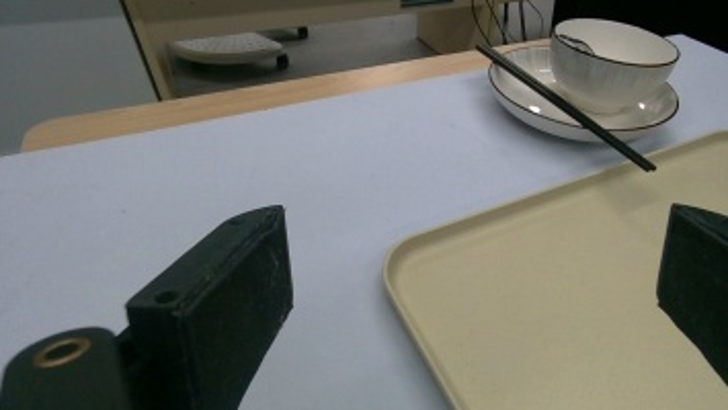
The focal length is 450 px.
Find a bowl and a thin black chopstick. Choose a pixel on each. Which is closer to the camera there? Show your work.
Bowl: pixel (618, 44), depth ≈ 45.2 cm
Thin black chopstick: pixel (569, 107), depth ≈ 37.7 cm
Comparison: 37.7 < 45.2
Closer to the camera: thin black chopstick
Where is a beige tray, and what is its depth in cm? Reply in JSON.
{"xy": [564, 363], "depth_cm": 23.4}
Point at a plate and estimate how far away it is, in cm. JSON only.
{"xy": [651, 107], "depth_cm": 43.0}
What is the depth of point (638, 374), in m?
0.231
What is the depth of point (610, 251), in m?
0.298
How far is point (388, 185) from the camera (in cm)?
34.6
